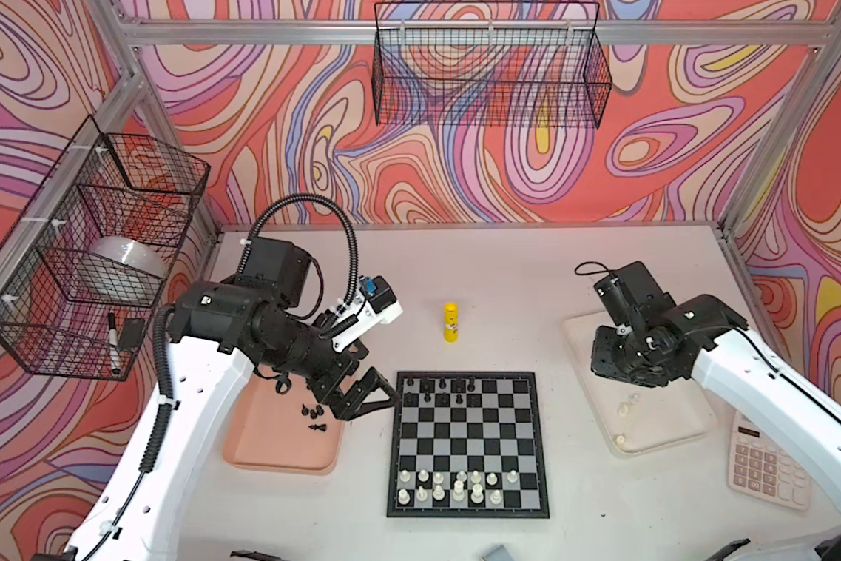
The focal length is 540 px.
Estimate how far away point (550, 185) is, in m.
1.205
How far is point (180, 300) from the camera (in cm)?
48.6
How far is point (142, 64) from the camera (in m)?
0.953
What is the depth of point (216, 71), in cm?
98.2
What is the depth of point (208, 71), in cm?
98.1
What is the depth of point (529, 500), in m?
0.835
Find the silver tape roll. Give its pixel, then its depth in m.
(130, 253), 0.749 m
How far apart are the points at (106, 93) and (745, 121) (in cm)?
118.1
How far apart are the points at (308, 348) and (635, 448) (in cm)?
57.8
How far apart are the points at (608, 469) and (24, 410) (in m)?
0.857
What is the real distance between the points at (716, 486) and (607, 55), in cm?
76.5
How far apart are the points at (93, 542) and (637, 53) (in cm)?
104.0
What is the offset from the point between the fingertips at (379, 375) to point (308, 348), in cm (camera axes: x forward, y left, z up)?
-11.2, 6.3, 4.9
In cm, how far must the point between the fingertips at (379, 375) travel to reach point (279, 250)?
22.4
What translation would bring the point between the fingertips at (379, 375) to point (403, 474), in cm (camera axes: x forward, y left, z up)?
14.7, -1.9, -18.1
